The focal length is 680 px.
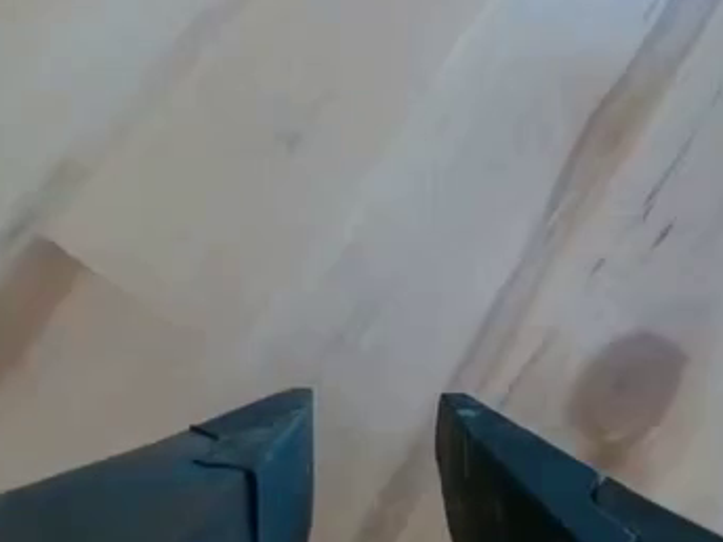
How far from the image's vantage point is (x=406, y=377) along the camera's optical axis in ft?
0.420

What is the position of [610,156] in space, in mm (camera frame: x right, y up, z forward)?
(52, 24, 148)

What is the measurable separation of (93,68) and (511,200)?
0.301 ft

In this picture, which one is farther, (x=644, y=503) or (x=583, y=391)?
(x=583, y=391)

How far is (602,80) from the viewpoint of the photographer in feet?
0.505

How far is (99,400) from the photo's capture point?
0.395 ft

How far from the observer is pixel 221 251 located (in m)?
0.132

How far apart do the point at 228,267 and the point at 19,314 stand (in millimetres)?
40

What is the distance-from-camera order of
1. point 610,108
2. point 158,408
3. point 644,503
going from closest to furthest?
point 644,503 < point 158,408 < point 610,108

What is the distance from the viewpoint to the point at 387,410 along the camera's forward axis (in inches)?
4.95

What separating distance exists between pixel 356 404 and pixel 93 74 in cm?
8.8

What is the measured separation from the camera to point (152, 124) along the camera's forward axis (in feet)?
0.456

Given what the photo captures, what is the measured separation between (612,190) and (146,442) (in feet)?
0.347

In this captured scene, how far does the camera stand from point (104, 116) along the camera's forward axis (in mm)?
138

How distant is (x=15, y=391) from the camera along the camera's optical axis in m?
0.119

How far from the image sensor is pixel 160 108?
14.0cm

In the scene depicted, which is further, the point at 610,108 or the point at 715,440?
the point at 610,108

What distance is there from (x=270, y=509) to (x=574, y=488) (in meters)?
0.032

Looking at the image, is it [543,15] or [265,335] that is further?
[543,15]

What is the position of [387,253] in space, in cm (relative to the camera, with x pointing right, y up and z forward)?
(0.5, 0.3, 13.6)

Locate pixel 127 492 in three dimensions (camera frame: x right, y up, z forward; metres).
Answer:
(-0.021, -0.019, 0.057)

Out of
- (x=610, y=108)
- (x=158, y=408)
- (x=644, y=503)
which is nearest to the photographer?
(x=644, y=503)

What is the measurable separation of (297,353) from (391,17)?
0.257 feet
